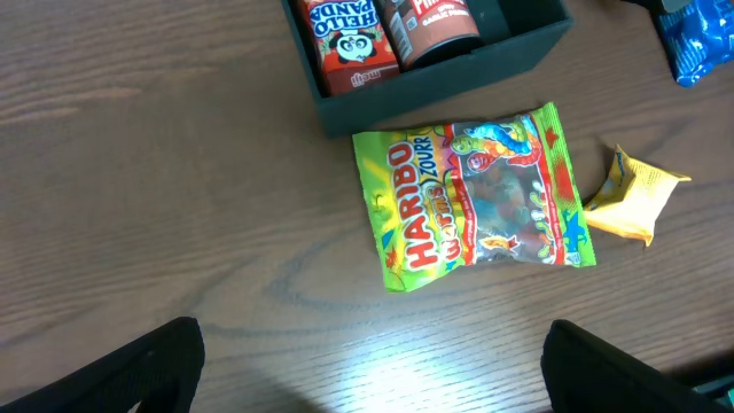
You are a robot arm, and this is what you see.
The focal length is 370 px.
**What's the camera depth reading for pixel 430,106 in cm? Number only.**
34.2

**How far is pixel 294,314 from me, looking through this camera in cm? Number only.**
32.3

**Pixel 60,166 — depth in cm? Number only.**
34.2

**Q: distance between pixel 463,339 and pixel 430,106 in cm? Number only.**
20.9

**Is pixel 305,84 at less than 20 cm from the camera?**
No

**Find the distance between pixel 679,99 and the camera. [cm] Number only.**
34.3

